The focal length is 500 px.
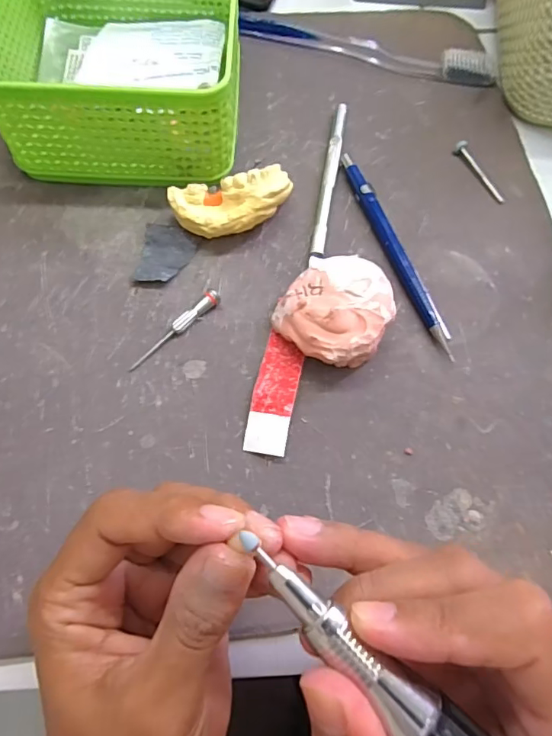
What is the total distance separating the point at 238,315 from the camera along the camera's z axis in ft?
0.878

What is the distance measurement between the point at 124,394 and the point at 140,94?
0.479 feet

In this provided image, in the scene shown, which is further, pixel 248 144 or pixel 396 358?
pixel 248 144

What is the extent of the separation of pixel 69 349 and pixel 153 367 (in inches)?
1.76

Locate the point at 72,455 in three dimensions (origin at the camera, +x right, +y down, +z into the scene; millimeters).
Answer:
(-96, 42, 233)

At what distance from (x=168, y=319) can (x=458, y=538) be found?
178mm

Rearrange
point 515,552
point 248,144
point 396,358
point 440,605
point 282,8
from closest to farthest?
point 440,605, point 515,552, point 396,358, point 248,144, point 282,8

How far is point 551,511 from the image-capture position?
0.780 ft

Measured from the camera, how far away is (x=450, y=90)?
1.128ft

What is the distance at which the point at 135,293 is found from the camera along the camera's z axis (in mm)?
269

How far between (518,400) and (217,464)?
0.511 feet

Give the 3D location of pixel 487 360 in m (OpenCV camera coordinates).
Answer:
(0.111, -0.004, 0.267)

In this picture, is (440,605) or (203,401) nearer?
(440,605)

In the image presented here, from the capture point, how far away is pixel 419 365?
10.32 inches

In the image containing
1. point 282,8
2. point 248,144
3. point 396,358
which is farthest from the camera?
point 282,8

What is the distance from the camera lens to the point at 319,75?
1.116ft

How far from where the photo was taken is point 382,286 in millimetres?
246

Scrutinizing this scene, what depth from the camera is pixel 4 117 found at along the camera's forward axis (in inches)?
9.96

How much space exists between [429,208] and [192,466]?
204 mm

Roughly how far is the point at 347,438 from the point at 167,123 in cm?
18.3

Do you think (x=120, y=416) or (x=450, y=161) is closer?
(x=120, y=416)

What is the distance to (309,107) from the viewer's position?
0.328 metres

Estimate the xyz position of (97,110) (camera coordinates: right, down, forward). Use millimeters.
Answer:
(-90, -129, 252)
